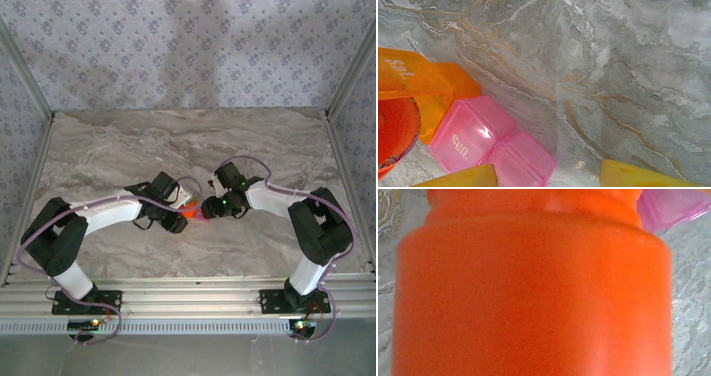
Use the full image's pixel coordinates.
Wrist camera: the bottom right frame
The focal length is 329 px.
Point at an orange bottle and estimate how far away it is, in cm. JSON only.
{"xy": [530, 353], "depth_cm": 5.1}
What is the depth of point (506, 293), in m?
0.051
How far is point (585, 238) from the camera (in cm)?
5.2
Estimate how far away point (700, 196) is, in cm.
10.2
